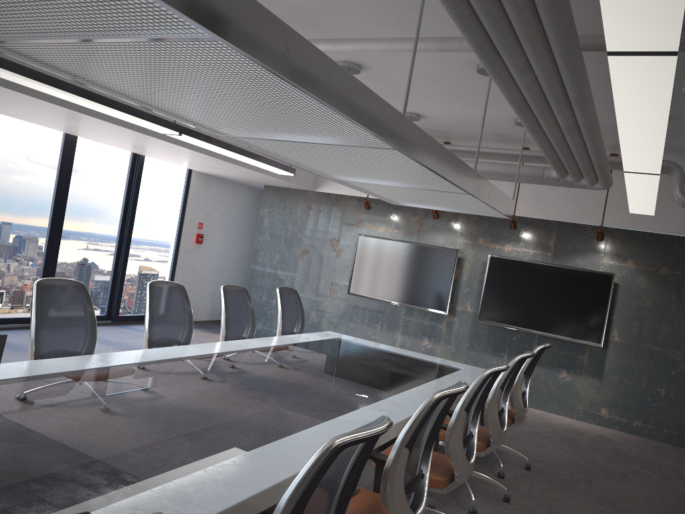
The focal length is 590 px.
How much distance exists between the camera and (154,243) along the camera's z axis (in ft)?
30.7

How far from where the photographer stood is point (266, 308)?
32.7 ft

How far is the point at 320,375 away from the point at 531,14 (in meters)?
2.75

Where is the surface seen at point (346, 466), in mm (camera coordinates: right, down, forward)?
(15, 740, 2094)

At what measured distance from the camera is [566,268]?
7769 millimetres

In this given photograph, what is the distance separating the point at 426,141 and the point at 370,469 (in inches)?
102

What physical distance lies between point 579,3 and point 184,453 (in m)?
3.28

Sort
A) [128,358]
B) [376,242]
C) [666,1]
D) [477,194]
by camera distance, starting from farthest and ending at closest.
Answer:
1. [376,242]
2. [477,194]
3. [128,358]
4. [666,1]

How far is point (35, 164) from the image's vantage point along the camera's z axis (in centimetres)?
744

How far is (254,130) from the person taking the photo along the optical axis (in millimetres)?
3681

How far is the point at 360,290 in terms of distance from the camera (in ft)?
29.8

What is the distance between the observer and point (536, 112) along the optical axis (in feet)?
13.0

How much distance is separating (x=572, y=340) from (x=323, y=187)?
4422mm

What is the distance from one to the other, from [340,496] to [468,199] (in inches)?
147

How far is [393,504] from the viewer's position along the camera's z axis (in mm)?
2568

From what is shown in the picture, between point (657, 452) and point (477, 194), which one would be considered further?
point (657, 452)

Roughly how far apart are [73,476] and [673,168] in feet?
20.7

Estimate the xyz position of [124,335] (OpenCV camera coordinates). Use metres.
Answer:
(-3.01, 1.08, 8.19)

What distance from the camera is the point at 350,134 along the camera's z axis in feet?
10.8

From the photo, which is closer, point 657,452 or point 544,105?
point 544,105

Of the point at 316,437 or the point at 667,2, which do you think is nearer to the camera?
the point at 667,2

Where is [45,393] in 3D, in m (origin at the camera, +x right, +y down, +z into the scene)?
(-1.44, 0.66, 2.87)

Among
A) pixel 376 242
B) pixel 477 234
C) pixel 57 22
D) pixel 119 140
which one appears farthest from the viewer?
pixel 376 242
